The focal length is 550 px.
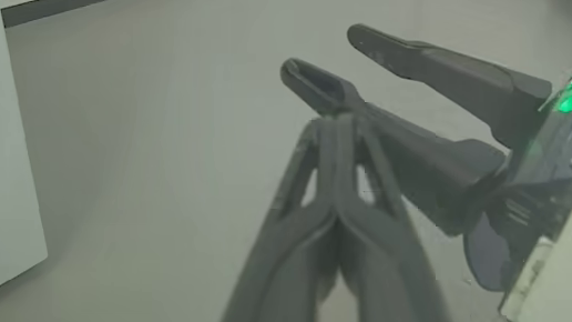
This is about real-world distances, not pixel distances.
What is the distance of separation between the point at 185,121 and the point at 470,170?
87.8cm

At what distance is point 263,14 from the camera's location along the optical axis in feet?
4.31

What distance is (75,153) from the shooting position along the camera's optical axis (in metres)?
0.91

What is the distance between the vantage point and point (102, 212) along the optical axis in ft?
2.72

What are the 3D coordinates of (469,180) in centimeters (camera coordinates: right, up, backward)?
(5.2, -0.6, -15.0)

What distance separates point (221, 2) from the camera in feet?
4.36

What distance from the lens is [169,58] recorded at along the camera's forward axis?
1.13m

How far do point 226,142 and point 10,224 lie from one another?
0.38m

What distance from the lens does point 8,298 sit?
2.361ft

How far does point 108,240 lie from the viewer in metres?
0.80

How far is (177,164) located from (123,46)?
36.5 centimetres

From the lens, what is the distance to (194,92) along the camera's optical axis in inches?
41.59

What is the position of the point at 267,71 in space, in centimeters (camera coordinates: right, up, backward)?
(-3.8, 18.4, -113.0)

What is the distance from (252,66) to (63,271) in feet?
1.81

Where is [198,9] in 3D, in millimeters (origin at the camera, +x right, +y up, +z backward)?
(-205, 356, -1288)

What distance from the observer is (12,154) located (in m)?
0.59
